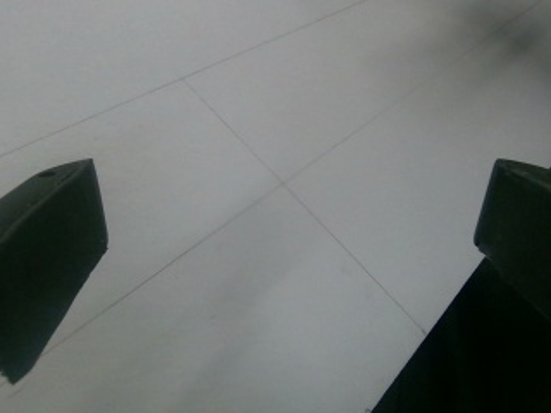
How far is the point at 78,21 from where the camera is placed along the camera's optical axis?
230 mm

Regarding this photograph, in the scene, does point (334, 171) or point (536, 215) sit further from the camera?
point (334, 171)

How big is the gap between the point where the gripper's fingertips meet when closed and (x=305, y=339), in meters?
0.09

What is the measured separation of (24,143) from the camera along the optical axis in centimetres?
18.3

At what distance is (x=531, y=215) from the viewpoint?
71 mm

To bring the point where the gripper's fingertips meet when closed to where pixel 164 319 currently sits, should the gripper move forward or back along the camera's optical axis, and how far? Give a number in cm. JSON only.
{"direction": "forward", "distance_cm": 5.3}

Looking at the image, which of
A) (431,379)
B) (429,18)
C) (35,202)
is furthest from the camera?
(429,18)

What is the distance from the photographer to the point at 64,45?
219 mm

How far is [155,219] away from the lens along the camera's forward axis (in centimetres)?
18.2

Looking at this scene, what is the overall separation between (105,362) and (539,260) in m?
0.15

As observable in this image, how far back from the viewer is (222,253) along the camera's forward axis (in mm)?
183

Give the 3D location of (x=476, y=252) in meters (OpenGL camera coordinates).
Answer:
(0.119, -0.027, -0.224)

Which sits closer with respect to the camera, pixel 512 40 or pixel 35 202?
pixel 35 202

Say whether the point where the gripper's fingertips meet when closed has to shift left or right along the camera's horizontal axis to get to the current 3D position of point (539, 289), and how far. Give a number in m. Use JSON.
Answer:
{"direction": "right", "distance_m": 0.047}

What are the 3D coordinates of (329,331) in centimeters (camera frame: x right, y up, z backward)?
(2.6, -5.9, -17.8)

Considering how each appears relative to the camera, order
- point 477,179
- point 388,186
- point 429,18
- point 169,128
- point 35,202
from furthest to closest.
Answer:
point 429,18
point 477,179
point 388,186
point 169,128
point 35,202

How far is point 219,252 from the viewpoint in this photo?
0.18 meters

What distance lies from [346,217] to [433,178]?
0.07 m

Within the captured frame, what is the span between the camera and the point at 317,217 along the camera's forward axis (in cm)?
20.7

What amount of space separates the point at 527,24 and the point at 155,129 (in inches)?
15.37

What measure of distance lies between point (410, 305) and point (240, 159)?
0.12 m

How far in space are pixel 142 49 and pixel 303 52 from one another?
11.2 centimetres

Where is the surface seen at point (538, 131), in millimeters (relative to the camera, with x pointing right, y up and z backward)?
(207, 59, -298)

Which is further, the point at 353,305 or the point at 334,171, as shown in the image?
the point at 334,171

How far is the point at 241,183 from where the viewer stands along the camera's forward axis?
8.05 inches

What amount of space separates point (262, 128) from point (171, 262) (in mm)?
100

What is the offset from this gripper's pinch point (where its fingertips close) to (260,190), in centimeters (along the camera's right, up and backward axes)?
(-1.0, 0.4, -9.8)
